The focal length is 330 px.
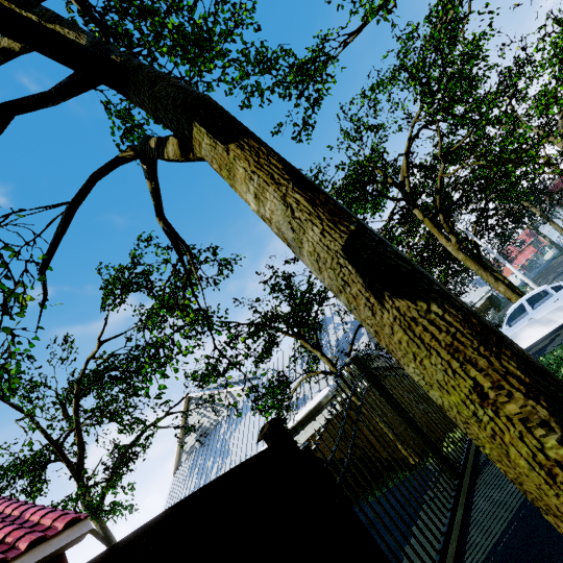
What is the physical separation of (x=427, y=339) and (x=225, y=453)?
719 inches

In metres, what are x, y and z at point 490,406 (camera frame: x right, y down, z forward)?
(1.01, 0.60, 1.56)

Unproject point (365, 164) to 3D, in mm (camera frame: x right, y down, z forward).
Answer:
(4098, -5647, 16121)

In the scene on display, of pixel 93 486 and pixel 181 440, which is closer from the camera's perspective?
pixel 93 486

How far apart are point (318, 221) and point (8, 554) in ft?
25.1

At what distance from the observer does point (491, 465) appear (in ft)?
18.7

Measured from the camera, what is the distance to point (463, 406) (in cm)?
165

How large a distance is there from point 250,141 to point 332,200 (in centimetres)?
83

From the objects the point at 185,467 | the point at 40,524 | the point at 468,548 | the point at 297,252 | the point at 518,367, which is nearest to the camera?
the point at 518,367

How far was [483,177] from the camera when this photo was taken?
16.0 m

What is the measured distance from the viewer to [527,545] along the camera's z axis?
3.42 metres

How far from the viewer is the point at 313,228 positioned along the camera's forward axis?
7.07ft

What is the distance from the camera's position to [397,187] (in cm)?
1868

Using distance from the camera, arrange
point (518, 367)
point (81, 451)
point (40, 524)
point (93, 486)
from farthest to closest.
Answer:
point (81, 451) > point (93, 486) > point (40, 524) > point (518, 367)

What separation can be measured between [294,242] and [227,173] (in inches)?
31.8

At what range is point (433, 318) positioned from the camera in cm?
175

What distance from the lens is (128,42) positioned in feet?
24.0

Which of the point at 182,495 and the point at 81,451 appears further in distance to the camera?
the point at 182,495

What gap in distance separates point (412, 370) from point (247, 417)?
17.0m

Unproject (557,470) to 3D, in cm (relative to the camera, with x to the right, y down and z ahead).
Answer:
(122, 84, 141)

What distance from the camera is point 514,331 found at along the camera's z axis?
433 inches

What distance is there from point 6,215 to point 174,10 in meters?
5.17

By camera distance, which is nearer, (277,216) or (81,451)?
(277,216)
